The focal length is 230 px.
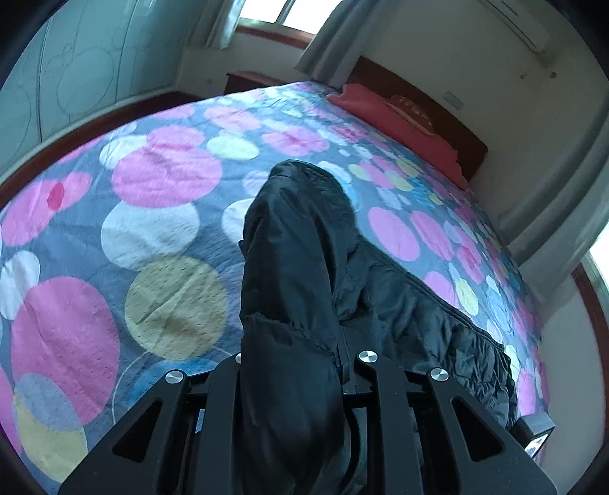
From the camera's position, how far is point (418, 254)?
0.438 m

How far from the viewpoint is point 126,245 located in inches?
7.43

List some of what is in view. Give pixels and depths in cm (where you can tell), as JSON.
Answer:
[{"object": "bedspread", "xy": [160, 244], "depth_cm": 20.9}, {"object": "jacket", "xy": [293, 267]}]

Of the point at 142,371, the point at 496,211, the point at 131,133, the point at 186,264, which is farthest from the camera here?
the point at 496,211

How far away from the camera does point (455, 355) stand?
0.778 feet

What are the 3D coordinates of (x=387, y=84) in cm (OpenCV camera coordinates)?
(55.8, -119.2, 125.5)

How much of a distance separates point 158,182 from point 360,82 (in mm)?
1610

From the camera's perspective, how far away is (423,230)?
1.699 feet

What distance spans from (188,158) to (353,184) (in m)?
0.344

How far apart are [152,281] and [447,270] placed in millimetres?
540

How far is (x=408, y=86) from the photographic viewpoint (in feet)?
4.028

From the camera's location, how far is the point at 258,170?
0.366 metres

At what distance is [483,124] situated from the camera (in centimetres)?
123.4

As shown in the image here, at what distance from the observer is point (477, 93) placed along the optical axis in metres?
1.095

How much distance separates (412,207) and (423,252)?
17.1 centimetres

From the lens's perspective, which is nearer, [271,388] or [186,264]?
[271,388]

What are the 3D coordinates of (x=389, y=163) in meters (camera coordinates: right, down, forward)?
(0.282, -0.314, 0.735)

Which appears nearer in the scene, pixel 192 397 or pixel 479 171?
pixel 192 397
